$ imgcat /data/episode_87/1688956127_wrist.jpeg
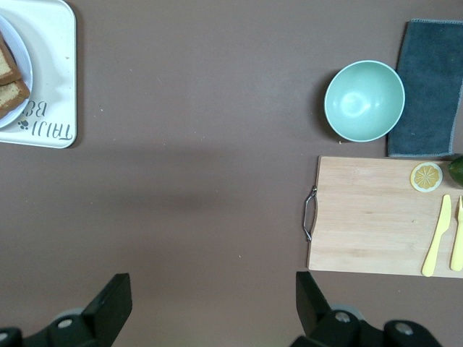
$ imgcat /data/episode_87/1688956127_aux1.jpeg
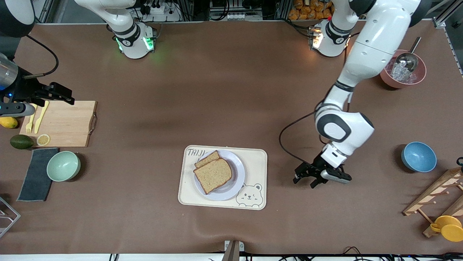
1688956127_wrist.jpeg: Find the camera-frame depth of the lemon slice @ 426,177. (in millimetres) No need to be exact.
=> 529
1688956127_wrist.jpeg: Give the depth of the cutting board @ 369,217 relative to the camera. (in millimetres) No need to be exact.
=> 551
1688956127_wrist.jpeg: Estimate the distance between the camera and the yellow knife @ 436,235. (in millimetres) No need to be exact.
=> 554
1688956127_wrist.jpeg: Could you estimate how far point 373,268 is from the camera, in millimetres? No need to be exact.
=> 571
